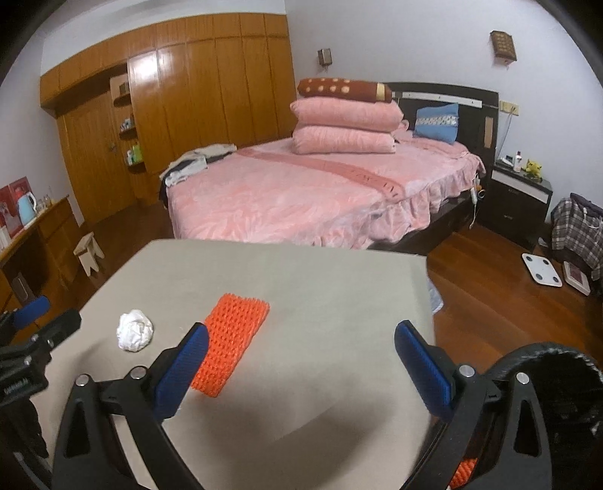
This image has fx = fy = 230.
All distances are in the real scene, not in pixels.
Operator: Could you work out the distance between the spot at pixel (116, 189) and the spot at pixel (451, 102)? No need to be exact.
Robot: 162 inches
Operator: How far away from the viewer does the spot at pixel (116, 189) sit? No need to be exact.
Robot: 97 inches
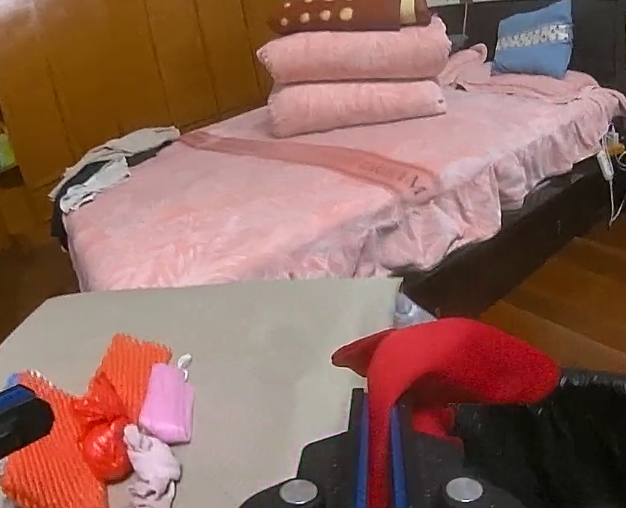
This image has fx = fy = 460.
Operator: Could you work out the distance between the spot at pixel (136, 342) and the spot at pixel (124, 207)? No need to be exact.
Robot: 35 inches
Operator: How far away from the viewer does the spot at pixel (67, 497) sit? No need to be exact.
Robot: 11 inches
